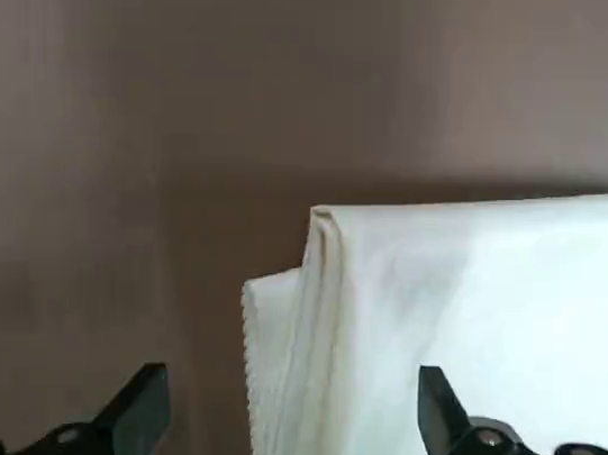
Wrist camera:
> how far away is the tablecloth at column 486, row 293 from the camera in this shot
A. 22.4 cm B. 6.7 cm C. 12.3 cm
A. 22.4 cm
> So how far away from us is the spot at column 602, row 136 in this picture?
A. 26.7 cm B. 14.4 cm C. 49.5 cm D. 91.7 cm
A. 26.7 cm
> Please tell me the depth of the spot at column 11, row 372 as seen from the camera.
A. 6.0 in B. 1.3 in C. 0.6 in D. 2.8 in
A. 6.0 in
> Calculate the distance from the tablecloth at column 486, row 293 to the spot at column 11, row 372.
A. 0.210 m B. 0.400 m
A. 0.210 m
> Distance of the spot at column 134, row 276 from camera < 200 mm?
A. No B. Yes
B. Yes
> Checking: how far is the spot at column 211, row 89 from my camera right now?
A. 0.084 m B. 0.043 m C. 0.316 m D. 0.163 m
D. 0.163 m
